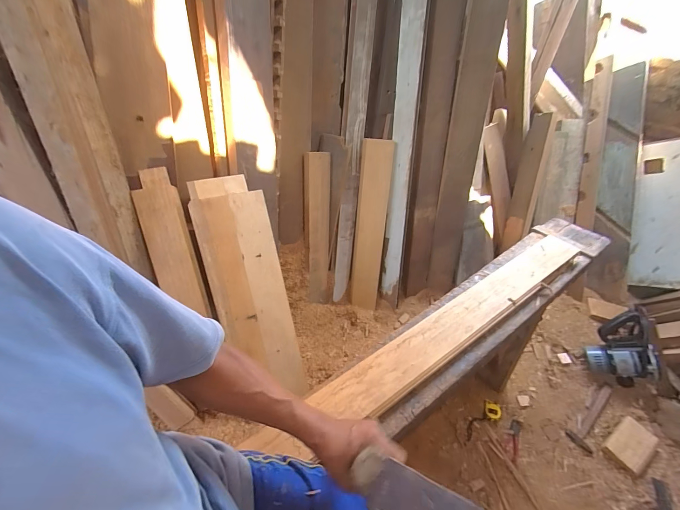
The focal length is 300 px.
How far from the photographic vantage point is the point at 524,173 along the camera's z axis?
139.5 cm

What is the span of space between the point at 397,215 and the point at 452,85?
565mm

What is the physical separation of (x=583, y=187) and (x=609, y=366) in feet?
2.610

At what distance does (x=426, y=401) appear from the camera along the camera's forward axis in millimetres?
640

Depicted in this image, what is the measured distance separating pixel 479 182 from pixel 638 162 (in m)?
0.725

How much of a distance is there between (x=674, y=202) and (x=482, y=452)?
4.472 ft

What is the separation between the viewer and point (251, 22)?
70.0 centimetres

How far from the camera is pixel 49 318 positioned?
0.638 ft

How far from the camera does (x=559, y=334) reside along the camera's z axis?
1349 millimetres

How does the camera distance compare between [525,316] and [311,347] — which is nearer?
[525,316]

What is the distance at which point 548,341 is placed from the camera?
1.340 metres

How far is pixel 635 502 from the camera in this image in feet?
3.170

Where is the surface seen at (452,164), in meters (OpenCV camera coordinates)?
(0.451, -0.365, 1.203)

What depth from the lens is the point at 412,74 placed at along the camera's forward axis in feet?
3.301

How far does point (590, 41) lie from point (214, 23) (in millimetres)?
1654

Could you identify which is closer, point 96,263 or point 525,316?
point 96,263

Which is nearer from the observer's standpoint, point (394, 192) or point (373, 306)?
point (394, 192)

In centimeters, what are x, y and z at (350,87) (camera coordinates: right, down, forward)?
(3.7, -61.7, 109.3)

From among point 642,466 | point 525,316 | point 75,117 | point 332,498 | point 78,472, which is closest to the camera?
point 78,472

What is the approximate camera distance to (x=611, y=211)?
54.22 inches

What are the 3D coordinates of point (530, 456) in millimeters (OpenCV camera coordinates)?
(681, 718, 1074)

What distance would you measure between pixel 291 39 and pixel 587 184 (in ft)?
4.739

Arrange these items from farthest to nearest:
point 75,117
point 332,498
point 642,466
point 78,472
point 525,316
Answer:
1. point 642,466
2. point 525,316
3. point 75,117
4. point 332,498
5. point 78,472
